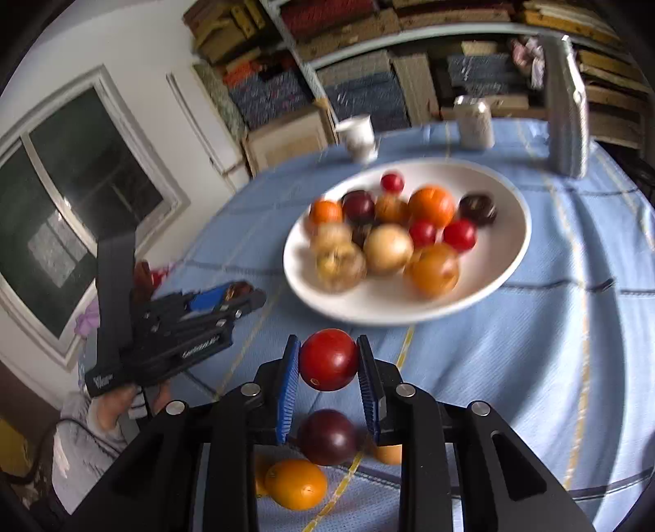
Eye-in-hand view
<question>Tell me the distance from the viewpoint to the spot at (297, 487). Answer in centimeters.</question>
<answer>10.8 centimeters</answer>
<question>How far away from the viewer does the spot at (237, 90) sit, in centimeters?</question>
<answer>124.5 centimeters</answer>
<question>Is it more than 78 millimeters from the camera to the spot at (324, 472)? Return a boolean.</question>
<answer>true</answer>
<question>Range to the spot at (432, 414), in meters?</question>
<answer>0.061 meters</answer>
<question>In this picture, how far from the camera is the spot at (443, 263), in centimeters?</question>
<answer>16.5 centimeters</answer>
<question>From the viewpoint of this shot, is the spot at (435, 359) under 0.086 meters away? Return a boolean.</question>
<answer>false</answer>
